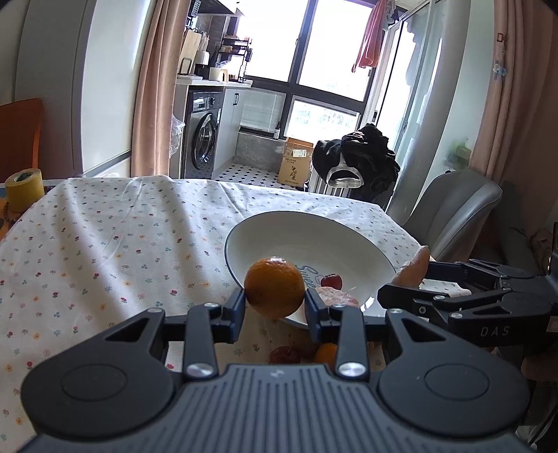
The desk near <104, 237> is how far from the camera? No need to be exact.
283 millimeters
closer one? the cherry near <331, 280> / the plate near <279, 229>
the cherry
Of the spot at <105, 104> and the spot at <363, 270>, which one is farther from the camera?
the spot at <105, 104>
